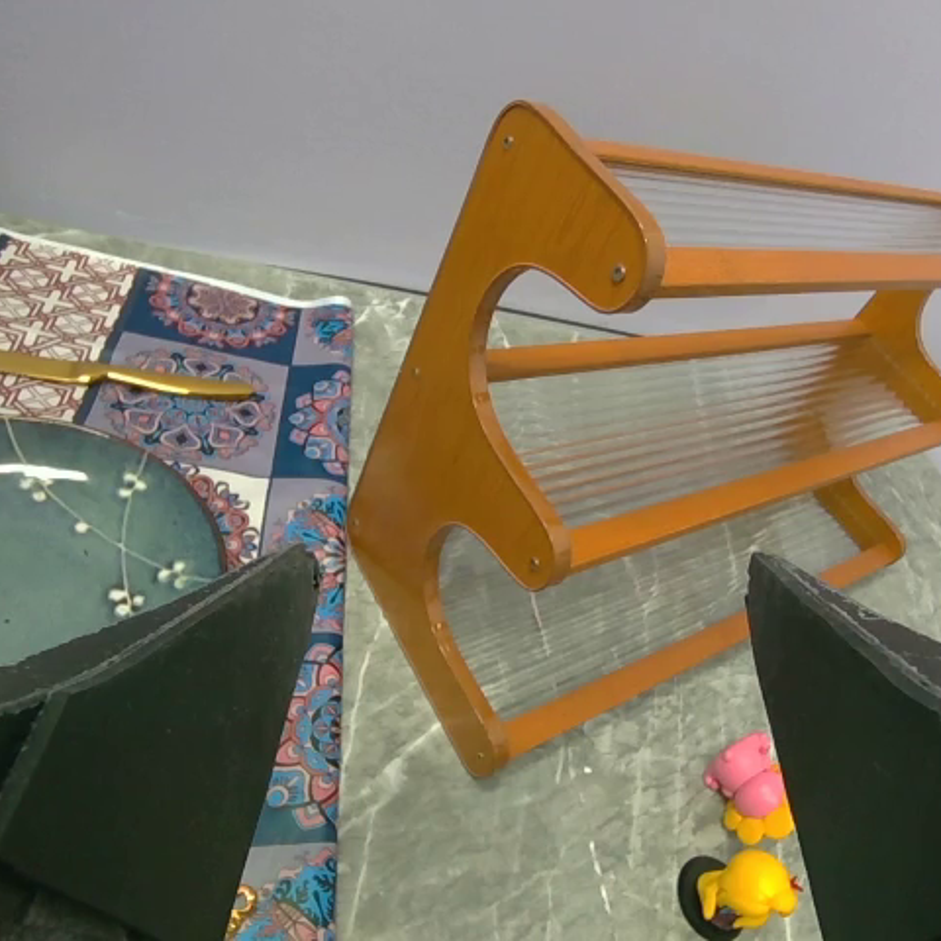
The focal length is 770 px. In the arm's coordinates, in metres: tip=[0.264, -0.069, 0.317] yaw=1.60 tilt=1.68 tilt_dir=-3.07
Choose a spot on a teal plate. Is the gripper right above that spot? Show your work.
Teal plate: at (67, 530)
Going straight down, the gripper lands: below the image
Error right in the image ≈ -0.167 m
Error up in the image ≈ 0.188 m
Image right, in the arm's axes = (cos(yaw), sin(yaw)) = (cos(1.60), sin(1.60)) = (-0.029, 1.000)
Image up, in the arm's axes = (-sin(yaw), cos(yaw)) = (-1.000, -0.029)
Move = error right × image right + error up × image up = -0.167 × (-0.029, 1.000) + 0.188 × (-1.000, -0.029) = (-0.183, -0.172) m
Target = tip + move = (0.264, -0.069) + (-0.183, -0.172) = (0.081, -0.241) m
Length of the move = √((-0.183)² + (-0.172)²) = 0.251 m
Lined up (within 0.02 m)? 0.251 ≥ 0.02, so no
